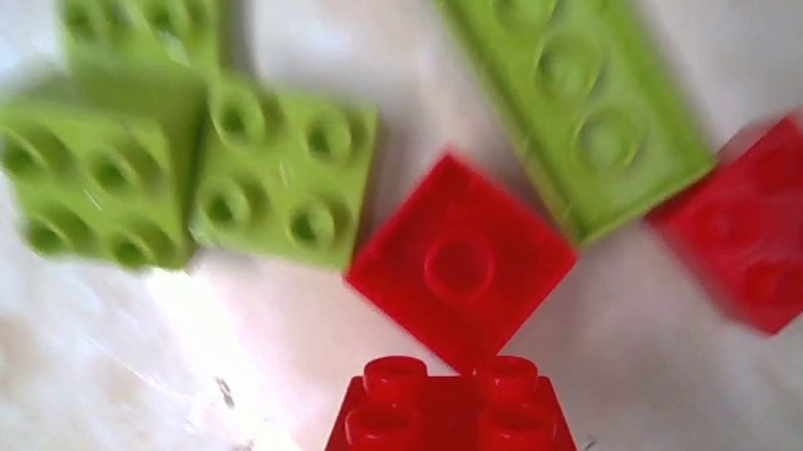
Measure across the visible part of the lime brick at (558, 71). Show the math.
Real span: about 3.3 cm
Edge pixels: (498, 104), (645, 24)
Span in pixels = sqrt((645 - 498)^2 + (104 - 24)^2) = 167 px
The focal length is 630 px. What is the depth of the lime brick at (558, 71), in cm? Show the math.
Depth = focal length * real span / span in pixels = 630 * 3.3 / 167 = 12.4 cm
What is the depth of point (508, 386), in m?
0.082
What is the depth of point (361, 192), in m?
0.119
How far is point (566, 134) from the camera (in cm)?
12.6
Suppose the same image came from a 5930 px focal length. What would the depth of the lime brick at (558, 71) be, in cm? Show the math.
Depth = focal length * real span / span in pixels = 5930 * 3.3 / 167 = 117.2 cm
